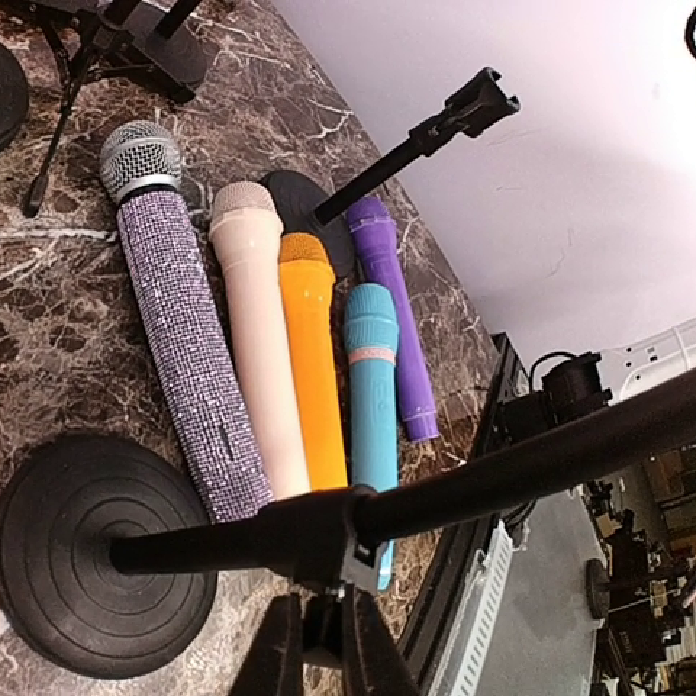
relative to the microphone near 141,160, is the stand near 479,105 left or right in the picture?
right

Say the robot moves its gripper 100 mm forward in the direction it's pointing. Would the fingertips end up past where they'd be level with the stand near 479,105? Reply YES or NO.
NO

